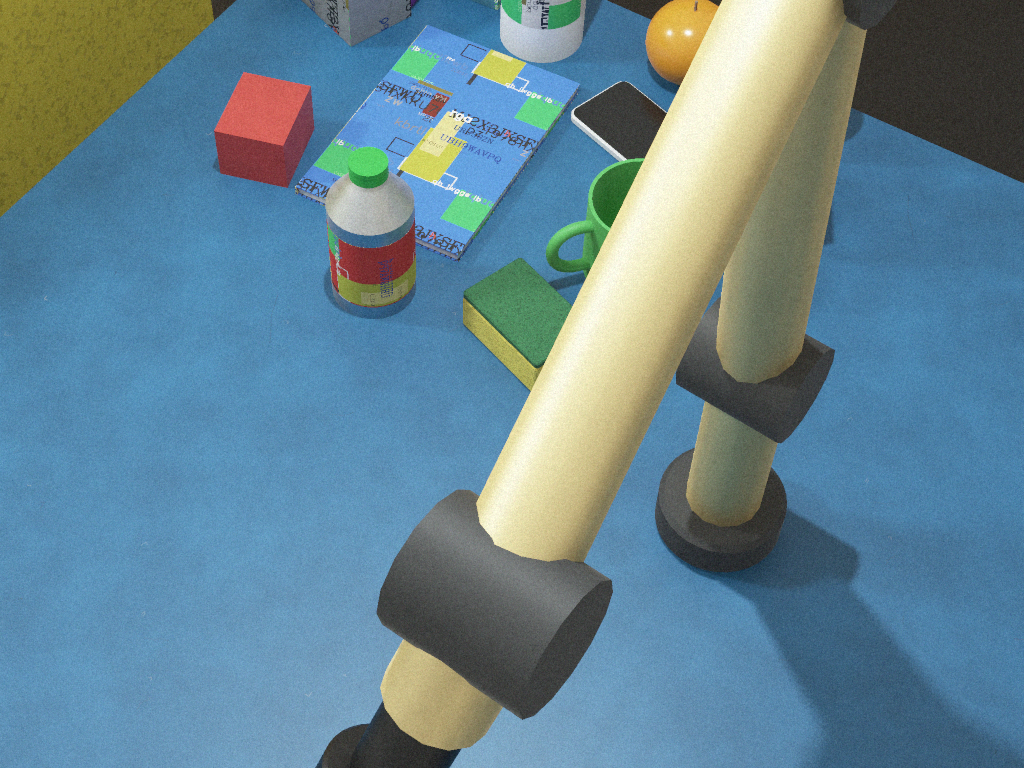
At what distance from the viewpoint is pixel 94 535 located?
4.094 feet

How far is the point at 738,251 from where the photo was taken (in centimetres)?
98.1

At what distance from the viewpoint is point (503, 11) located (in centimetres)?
153.5

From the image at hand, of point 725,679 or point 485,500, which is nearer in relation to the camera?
point 485,500

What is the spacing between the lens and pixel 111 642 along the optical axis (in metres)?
1.198

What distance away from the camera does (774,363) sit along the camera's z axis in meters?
1.065

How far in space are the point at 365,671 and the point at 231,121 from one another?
1.625ft

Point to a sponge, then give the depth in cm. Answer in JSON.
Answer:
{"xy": [516, 317], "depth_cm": 132.8}

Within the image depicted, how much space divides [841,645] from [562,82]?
57.8 centimetres

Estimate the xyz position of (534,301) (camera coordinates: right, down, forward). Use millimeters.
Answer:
(17, -64, 1338)

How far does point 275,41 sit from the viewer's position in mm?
1557

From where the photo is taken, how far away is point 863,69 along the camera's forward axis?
2.598 metres

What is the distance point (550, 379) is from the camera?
747 millimetres

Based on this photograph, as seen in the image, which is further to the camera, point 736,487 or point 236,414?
point 236,414

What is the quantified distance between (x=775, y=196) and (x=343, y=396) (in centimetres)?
50.3

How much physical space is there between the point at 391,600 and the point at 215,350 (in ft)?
2.121

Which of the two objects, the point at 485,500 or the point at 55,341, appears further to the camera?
the point at 55,341

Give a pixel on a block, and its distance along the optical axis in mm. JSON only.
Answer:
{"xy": [264, 129], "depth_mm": 1422}

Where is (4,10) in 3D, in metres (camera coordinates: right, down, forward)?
(-0.488, -0.359, 1.658)
